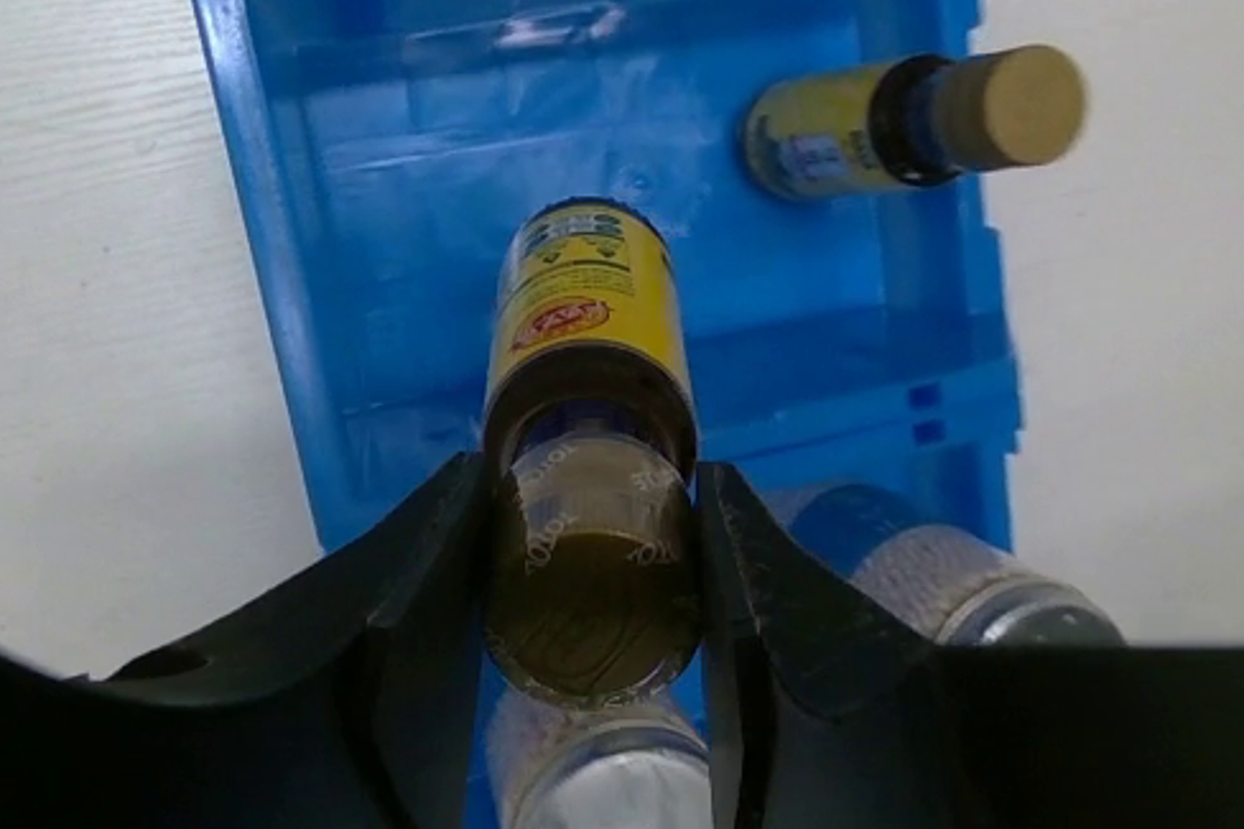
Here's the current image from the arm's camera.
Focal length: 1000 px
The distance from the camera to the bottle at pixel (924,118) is 26.1cm.
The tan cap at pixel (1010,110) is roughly 3.6cm across.
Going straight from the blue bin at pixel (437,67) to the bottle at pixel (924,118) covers 17.1cm.
